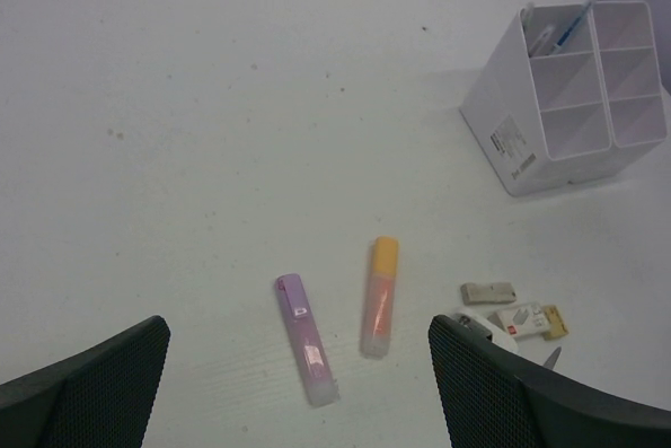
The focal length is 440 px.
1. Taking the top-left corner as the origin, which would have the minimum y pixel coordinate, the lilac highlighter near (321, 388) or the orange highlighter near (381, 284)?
the orange highlighter
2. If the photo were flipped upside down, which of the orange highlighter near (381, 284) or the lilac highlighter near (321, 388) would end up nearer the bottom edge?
the orange highlighter
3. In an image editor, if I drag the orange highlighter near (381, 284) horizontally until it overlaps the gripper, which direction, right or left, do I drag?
left
